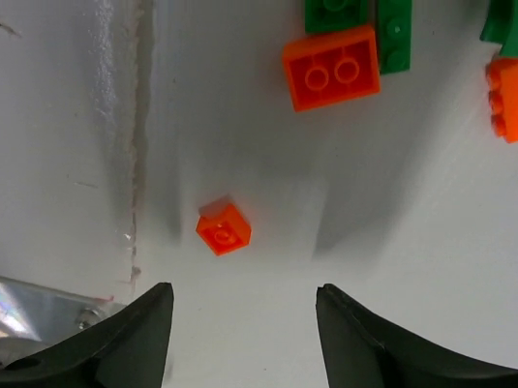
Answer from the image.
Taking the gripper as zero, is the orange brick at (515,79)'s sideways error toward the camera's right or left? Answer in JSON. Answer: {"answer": "right"}
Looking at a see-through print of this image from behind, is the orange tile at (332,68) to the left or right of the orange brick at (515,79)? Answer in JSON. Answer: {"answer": "right"}
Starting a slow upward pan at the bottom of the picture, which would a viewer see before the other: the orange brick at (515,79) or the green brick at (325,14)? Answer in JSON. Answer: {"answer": "the orange brick"}
